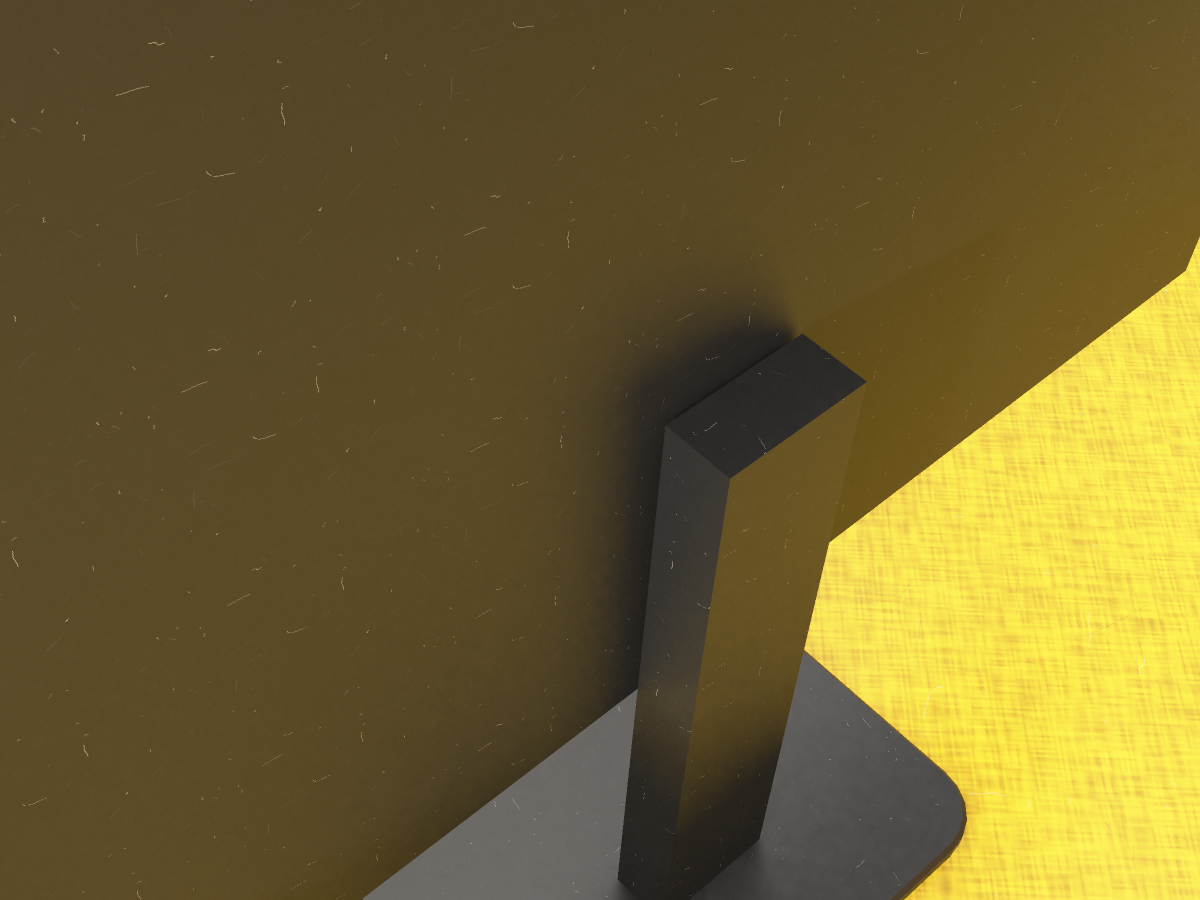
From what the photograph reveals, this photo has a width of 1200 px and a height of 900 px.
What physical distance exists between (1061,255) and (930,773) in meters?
0.230

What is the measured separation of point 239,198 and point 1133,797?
0.538 meters

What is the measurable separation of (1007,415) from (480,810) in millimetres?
347

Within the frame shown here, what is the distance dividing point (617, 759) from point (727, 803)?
0.294ft

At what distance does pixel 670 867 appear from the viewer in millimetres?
616

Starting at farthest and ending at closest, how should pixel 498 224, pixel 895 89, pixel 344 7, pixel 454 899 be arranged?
1. pixel 454 899
2. pixel 895 89
3. pixel 498 224
4. pixel 344 7

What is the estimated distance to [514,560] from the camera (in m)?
0.448

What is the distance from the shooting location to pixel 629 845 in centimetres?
63.5

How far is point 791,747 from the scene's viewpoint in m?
0.706

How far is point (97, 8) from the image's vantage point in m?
0.252

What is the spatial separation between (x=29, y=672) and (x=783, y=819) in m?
0.410

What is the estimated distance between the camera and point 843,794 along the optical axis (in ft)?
2.270

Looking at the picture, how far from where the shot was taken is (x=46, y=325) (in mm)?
283

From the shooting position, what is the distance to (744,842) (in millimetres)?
665

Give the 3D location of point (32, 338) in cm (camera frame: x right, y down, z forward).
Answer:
(-9.6, -1.9, 28.2)

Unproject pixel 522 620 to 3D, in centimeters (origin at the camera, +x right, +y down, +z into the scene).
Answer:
(-2.2, 4.8, 47.3)

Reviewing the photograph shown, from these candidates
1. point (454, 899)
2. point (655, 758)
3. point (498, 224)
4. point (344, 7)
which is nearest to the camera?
point (344, 7)

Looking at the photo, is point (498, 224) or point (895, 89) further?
point (895, 89)

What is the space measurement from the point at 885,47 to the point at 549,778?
37.0 cm

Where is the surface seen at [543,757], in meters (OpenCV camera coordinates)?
(-0.018, 0.099, 0.542)

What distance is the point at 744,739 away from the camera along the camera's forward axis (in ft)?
1.927

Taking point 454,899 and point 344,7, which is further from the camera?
point 454,899
